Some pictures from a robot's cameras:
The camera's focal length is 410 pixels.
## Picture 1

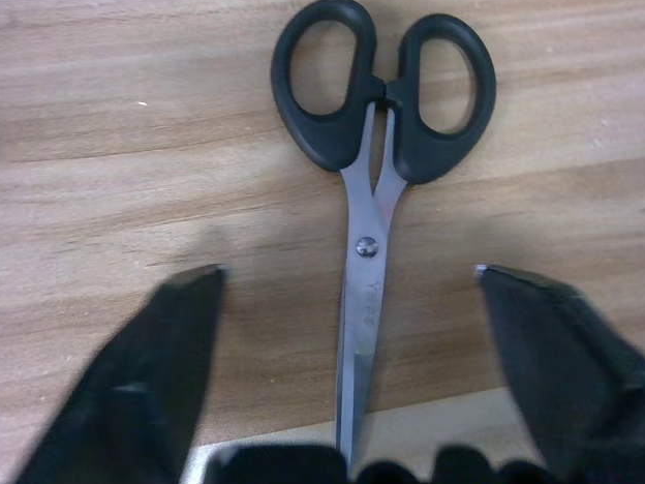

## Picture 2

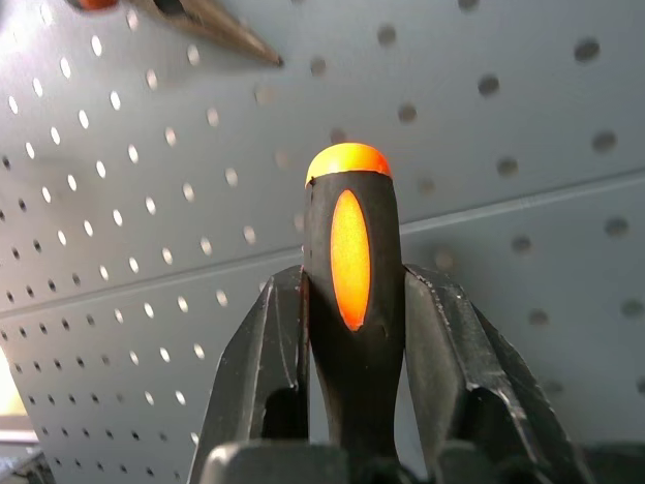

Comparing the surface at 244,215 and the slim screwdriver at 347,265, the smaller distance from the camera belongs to the slim screwdriver at 347,265.
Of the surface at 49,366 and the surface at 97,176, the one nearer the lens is the surface at 97,176.
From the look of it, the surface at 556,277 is 4.7 inches from the camera.
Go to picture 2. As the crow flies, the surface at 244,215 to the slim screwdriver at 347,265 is 3.1 inches.
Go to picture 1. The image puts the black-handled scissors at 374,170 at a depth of 4.7 inches.
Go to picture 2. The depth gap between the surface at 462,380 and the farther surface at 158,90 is 3.9 inches.
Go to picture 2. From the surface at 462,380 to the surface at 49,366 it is 11.0 inches.
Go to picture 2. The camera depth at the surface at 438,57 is 4.7 inches.
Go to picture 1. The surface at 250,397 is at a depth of 4.3 inches.
